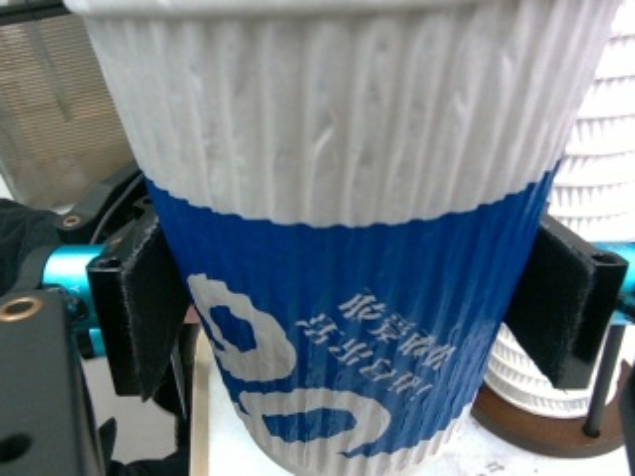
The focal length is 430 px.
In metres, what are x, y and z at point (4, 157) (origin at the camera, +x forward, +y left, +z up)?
(2.174, 1.632, 0.420)

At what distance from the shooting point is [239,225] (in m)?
0.060

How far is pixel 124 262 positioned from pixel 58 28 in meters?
2.485

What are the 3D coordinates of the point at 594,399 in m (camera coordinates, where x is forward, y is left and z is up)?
(0.230, -0.145, -0.085)

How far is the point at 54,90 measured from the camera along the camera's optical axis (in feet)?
6.912

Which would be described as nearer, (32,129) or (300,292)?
(300,292)

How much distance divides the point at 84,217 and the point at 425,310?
0.364ft

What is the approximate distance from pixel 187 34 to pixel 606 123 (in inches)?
7.30

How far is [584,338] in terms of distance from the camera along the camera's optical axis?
0.078 meters

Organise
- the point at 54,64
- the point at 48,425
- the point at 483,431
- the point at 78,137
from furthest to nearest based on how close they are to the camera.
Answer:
1. the point at 78,137
2. the point at 54,64
3. the point at 483,431
4. the point at 48,425

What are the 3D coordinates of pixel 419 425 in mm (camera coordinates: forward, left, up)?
(84, -20, -36)

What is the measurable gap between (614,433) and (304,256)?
10.49 inches

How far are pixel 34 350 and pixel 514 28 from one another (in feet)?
0.223

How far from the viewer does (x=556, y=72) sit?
51 millimetres

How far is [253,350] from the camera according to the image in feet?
0.245

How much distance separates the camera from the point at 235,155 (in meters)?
0.054

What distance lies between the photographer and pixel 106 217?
13.3cm

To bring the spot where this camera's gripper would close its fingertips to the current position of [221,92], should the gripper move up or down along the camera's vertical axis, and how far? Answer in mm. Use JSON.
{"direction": "up", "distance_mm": 23}

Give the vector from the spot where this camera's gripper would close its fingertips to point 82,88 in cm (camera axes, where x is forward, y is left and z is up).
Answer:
(203.3, 120.7, 77.2)

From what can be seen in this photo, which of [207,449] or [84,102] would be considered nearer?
[207,449]

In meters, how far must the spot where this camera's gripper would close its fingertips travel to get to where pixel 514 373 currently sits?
0.191

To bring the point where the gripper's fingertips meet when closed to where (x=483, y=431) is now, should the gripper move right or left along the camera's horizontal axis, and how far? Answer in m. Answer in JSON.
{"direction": "right", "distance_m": 0.096}

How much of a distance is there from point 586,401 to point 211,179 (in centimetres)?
26.3

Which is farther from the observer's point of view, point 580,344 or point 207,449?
point 207,449

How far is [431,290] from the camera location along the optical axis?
65 mm

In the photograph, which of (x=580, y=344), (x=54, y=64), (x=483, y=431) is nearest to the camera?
(x=580, y=344)

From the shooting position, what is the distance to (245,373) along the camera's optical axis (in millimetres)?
81
